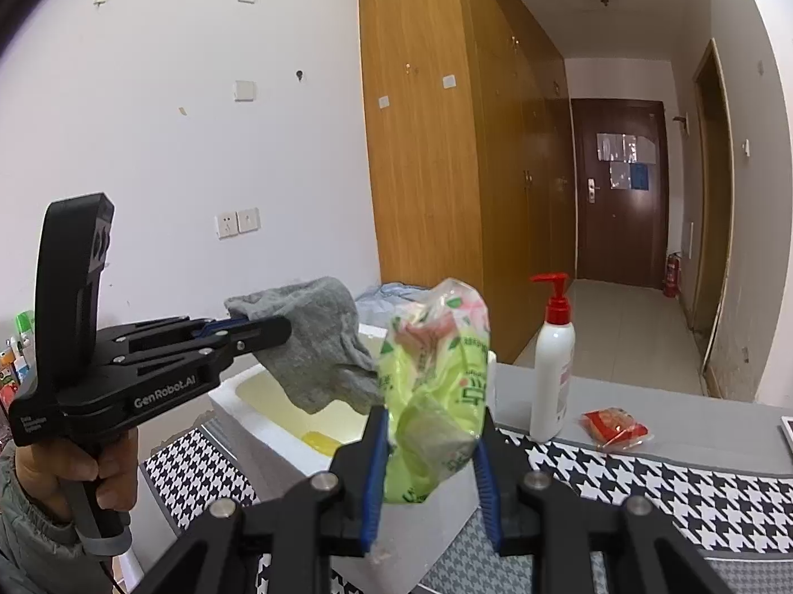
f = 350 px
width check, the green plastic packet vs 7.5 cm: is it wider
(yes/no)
No
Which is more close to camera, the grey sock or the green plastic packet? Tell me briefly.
Pretty sure it's the green plastic packet.
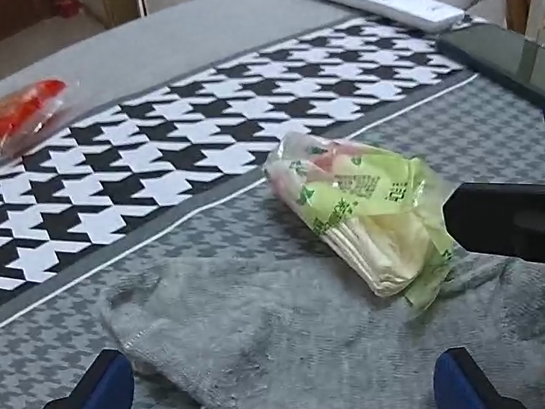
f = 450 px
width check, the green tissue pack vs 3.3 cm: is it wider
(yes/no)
Yes
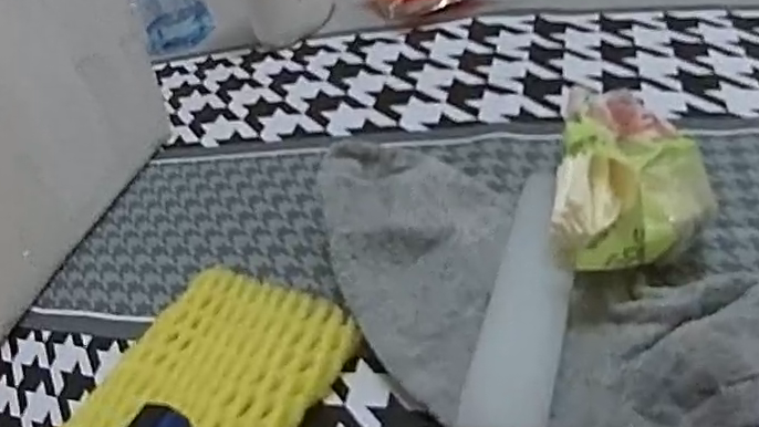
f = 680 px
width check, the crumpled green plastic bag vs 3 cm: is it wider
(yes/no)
Yes
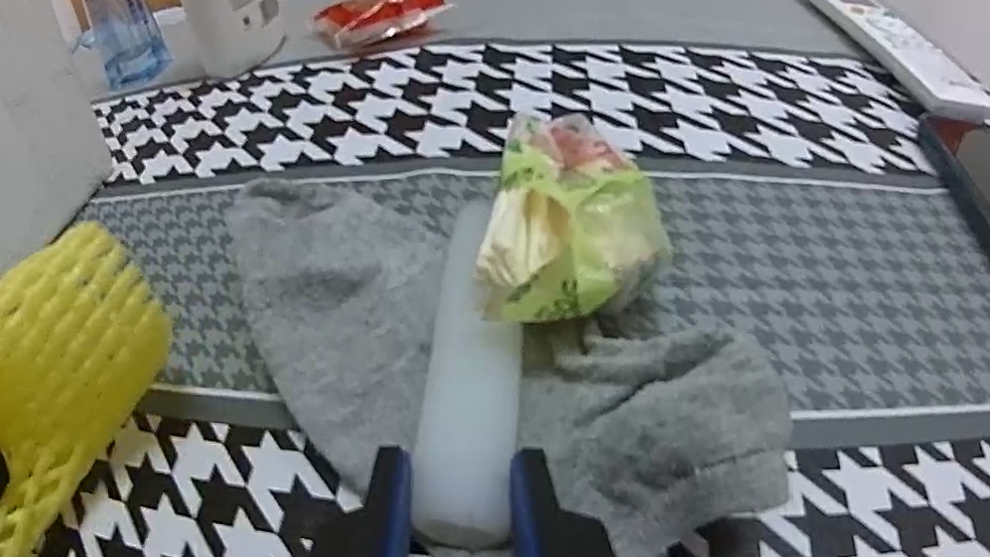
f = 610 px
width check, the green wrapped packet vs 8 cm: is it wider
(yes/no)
No
